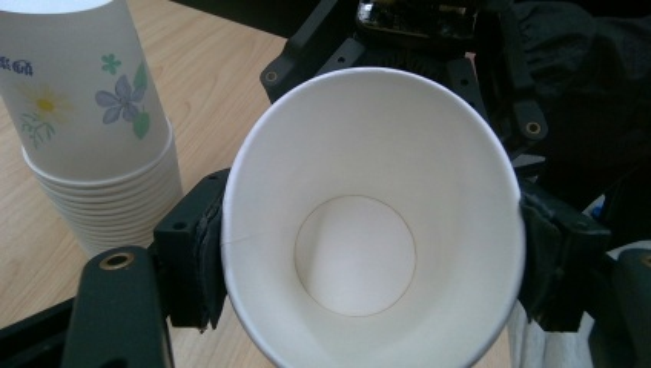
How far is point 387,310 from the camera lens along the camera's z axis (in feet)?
0.358

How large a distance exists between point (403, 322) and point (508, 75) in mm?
103

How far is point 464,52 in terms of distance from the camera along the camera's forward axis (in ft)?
0.470

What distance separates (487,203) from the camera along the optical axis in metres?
0.087

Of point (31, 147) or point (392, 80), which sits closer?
point (392, 80)

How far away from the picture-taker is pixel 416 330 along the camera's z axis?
89mm

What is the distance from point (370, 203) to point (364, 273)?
0.088 ft

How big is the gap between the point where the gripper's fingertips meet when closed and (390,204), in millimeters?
22

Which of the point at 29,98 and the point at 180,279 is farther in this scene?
the point at 29,98

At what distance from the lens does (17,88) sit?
0.132 m

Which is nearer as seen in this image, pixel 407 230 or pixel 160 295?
pixel 160 295

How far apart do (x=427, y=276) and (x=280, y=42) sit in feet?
1.576

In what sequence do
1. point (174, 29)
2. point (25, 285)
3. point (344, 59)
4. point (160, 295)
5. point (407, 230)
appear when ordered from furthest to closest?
point (174, 29), point (25, 285), point (344, 59), point (407, 230), point (160, 295)

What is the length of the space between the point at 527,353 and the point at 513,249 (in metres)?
0.231

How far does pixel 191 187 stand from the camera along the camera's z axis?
0.293 metres

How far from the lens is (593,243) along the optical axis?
6.6 cm

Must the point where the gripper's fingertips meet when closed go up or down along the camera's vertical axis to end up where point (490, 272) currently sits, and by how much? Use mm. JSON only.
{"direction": "down", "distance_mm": 20}

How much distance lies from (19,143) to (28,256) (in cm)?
12.2

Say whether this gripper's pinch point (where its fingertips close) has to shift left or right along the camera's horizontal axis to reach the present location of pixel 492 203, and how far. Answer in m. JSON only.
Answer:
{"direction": "right", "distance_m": 0.033}

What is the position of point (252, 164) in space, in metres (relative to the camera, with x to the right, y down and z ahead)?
(-0.018, -0.005, 0.084)

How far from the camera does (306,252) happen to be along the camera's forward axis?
124 mm

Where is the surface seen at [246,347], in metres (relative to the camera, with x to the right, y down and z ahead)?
(-0.052, 0.107, 0.217)

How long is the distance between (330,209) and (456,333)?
0.063 m

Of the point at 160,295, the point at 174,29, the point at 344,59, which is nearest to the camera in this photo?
the point at 160,295

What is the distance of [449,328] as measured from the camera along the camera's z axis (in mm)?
82

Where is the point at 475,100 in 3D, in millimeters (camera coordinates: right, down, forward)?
(61, -34, 136)

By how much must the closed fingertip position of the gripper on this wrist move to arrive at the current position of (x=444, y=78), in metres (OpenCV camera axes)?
(0.042, -0.048, 0.033)
